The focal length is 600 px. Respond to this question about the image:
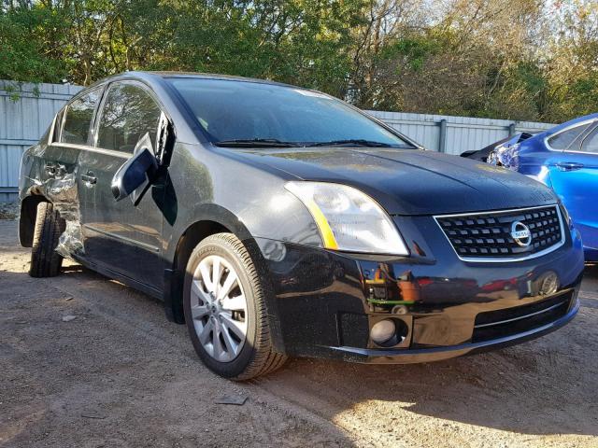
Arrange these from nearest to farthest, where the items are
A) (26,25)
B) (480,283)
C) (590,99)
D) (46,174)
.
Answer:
(480,283), (46,174), (26,25), (590,99)

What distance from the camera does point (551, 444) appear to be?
2.48 metres

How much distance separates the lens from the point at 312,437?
2461 millimetres

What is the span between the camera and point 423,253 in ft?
7.89

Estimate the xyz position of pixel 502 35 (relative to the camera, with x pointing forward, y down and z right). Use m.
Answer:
(20.48, -6.50, 6.99)

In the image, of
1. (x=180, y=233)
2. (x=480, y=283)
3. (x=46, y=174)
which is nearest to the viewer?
(x=480, y=283)

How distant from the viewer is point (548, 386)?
308cm

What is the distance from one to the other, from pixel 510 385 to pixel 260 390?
4.21ft

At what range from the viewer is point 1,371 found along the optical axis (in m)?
3.07

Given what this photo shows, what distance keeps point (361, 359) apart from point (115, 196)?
1.88 meters

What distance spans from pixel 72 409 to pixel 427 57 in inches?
708

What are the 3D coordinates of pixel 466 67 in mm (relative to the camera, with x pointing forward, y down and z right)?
(19750, -5188, 5559)

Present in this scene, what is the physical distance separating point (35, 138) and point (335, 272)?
9.28 meters

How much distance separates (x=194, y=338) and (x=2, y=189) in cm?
824

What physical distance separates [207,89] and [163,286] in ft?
4.15

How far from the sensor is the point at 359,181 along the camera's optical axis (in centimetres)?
259

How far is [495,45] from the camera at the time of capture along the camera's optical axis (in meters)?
20.5

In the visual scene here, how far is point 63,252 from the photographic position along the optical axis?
4.59 metres

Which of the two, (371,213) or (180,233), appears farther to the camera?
(180,233)

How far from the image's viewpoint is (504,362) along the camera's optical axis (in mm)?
3344

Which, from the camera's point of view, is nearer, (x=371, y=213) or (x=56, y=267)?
(x=371, y=213)

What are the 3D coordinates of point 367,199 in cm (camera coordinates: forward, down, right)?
(251, -10, 29)

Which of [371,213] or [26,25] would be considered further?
[26,25]
